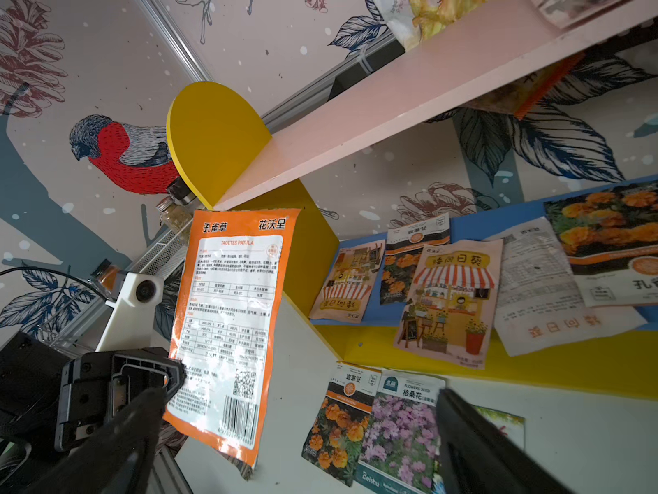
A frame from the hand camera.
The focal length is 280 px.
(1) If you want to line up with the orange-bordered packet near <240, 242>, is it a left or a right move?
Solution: left
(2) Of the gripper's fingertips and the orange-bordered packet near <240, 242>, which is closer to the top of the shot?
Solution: the orange-bordered packet near <240, 242>
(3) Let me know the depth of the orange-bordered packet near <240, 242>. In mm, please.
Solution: 236
